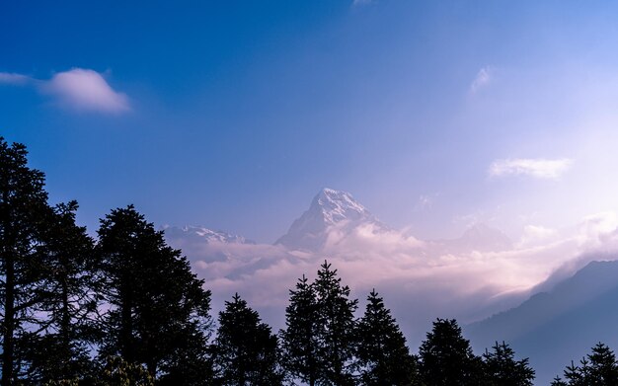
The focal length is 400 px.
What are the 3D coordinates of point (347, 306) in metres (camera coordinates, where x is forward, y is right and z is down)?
(32.78, 3.10, 9.25)

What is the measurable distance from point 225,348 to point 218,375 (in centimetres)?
342

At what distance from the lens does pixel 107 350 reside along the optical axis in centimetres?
2236

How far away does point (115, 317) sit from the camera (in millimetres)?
22781

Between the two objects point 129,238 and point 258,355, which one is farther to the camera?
point 258,355

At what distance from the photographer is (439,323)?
34875mm

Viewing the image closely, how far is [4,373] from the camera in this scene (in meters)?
16.2

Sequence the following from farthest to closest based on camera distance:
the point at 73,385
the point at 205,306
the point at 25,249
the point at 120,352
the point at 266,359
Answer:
the point at 266,359 → the point at 205,306 → the point at 120,352 → the point at 25,249 → the point at 73,385

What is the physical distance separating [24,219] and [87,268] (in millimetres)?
3386

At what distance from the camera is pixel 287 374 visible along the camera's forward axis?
33.6 m

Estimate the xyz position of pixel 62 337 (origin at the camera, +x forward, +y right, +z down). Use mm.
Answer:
(17672, -10824, 6334)

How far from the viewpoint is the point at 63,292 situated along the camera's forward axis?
1825cm

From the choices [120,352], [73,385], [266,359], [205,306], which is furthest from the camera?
[266,359]

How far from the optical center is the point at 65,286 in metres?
17.7

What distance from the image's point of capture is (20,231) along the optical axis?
56.7ft

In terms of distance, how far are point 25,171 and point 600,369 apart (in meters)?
37.5

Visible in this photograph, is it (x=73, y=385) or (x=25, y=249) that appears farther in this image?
(x=25, y=249)

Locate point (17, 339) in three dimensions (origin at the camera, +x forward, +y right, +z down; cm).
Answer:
(1628, -1181, 592)

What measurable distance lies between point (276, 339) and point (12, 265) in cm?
2374

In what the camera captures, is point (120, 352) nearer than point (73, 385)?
No

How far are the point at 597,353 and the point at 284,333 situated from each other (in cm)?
2372

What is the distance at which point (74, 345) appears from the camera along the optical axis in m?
17.8

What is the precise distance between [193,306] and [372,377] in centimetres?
1469
